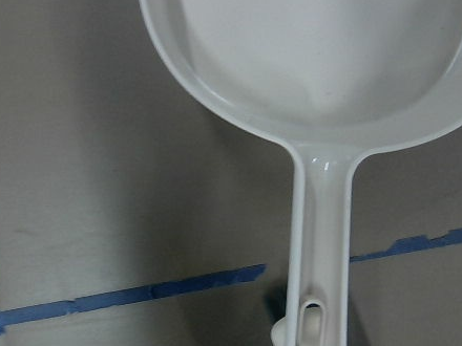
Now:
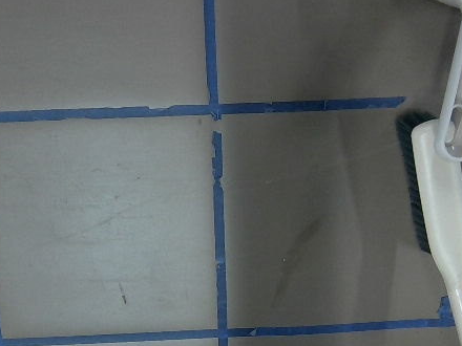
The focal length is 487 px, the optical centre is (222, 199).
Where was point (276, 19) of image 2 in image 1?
[58, 187]
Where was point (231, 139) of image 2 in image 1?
out of view
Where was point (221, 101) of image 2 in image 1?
[0, 307]
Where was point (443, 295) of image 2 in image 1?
out of view
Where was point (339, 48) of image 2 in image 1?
[156, 213]
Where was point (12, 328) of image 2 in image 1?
out of view
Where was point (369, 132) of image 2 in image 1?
[222, 320]
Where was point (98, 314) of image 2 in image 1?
out of view
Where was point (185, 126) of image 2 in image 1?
out of view
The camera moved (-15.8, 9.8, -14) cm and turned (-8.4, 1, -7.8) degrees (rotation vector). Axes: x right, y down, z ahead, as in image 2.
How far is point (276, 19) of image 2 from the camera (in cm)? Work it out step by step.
In image 1: (58, 187)
Lens distortion: small
With the camera's turn undone = (58, 187) rotated by (8.4, -1, 7.8) degrees = (54, 91)
Parallax in x = 54 - 276 = -222 px
Pixels from centre = 54 - 222 = -168 px
Depth = (focal length * move right - pixels from centre * move ahead) / parallax = (487 * (-15.8) - (-168) * (-14)) / (-222) = (-7694.6 - 2352) / (-222) = -10046.6 / (-222) = 45.3 cm
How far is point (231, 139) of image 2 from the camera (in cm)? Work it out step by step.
In image 1: out of view, so can't triangulate
Depth by eye ≈ 47.6 cm
